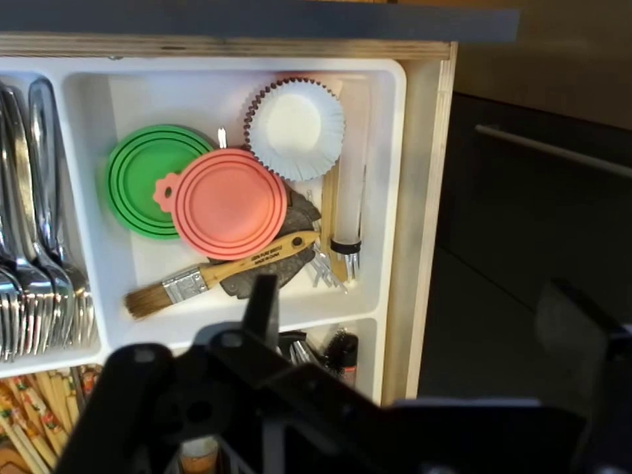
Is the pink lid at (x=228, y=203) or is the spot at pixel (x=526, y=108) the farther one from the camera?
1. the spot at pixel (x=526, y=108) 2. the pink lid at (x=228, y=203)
1.
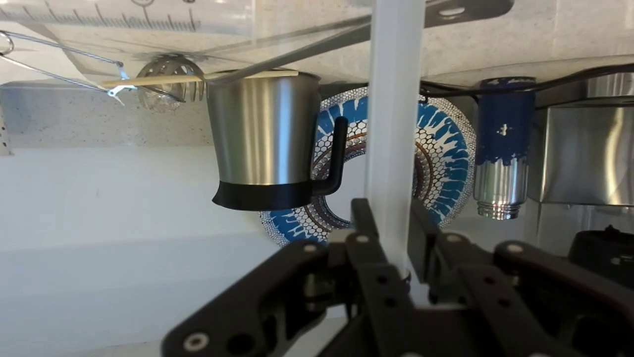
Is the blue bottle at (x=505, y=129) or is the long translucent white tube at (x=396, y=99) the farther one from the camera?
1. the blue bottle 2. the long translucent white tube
1.
